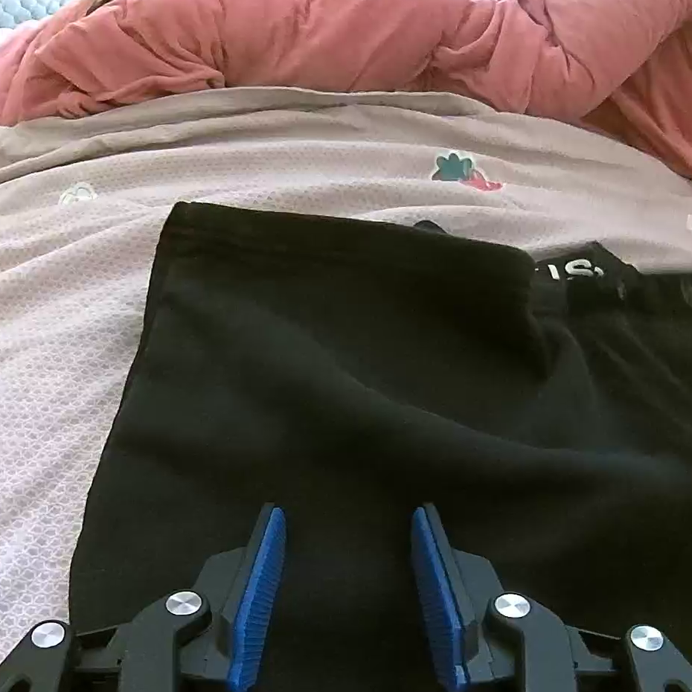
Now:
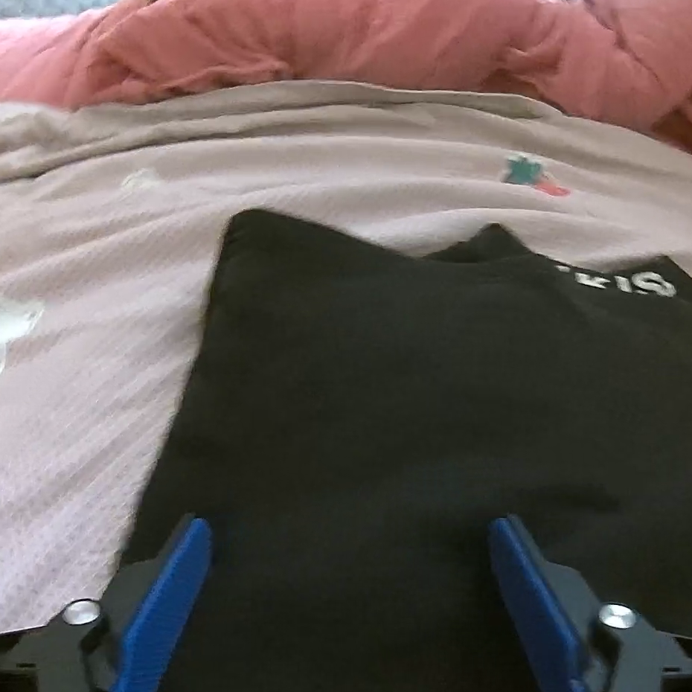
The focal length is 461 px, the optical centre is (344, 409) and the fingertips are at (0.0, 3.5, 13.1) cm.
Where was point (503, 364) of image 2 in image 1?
[433, 356]
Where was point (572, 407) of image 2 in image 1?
[501, 392]
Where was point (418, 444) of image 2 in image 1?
[353, 437]
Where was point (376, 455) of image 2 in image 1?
[313, 449]
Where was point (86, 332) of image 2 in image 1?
[32, 349]
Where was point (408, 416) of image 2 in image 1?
[342, 410]
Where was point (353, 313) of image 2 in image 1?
[287, 314]
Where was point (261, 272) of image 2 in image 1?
[197, 280]
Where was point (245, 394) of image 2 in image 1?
[187, 400]
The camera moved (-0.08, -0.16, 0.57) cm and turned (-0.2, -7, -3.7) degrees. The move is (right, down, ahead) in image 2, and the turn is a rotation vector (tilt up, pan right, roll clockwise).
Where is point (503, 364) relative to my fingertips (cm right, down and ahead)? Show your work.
Same point in image 1: (433, 356)
Lens distortion: small
With the camera's turn undone = (433, 356) rotated by (0.2, 7, 3.7) degrees = (497, 361)
Shift in x = 497 - 503 = -6 px, too small to triangulate
Depth ≈ 15.6 cm
Right of the camera ≈ 5.6 cm
Down from the camera ≈ -1.6 cm
From the fingertips = (right, down, depth) - fingertips = (5.6, -1.6, 15.6) - (0.0, 3.5, 13.1) = (5.6, -5.1, 2.5) cm
Between the fingers? no
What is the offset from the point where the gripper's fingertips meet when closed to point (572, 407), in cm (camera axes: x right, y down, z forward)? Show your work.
Same point in image 1: (501, 392)
Lens distortion: too large to triangulate
Depth ≈ 14.8 cm
Right of the camera ≈ 8.0 cm
Down from the camera ≈ -0.1 cm
From the fingertips = (right, down, depth) - fingertips = (8.0, -0.1, 14.8) - (0.0, 3.5, 13.1) = (8.0, -3.6, 1.7) cm
Between the fingers? no
